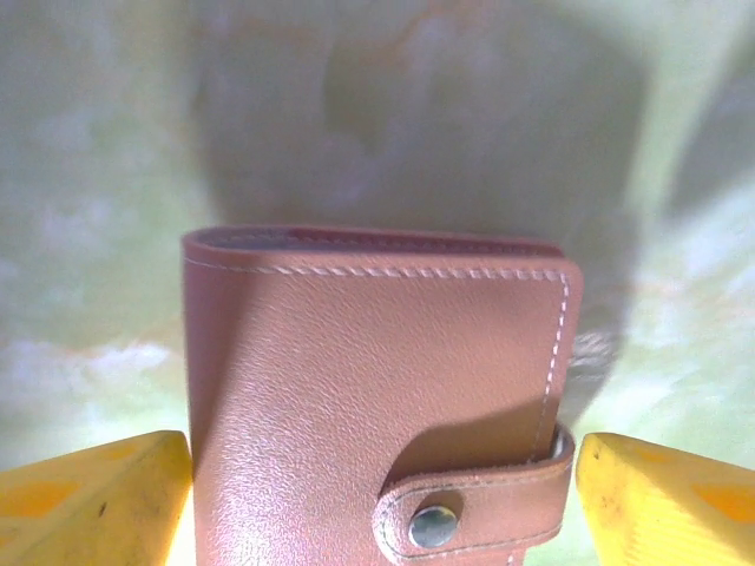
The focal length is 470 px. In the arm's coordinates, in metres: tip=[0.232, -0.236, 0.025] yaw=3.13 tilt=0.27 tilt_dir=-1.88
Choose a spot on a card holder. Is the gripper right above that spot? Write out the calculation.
Card holder: pixel (375, 372)
Going straight down, the gripper lands at: (382, 427)
Offset right in the image ≈ -0.002 m
Offset up in the image ≈ 0.018 m
Image right, in the arm's axes = (cos(yaw), sin(yaw)) = (cos(3.13), sin(3.13)) = (-1.000, 0.012)
Image up, in the arm's axes = (-sin(yaw), cos(yaw)) = (-0.012, -1.000)
Move = offset right × image right + offset up × image up = -0.002 × (-1.000, 0.012) + 0.018 × (-0.012, -1.000) = (0.002, -0.018) m
Goal = tip + move = (0.232, -0.236) + (0.002, -0.018) = (0.234, -0.254) m
Length of the move = √(0.002² + (-0.018)²) = 0.018 m
Lined up (within 0.02 m)? 0.018 < 0.02, so yes
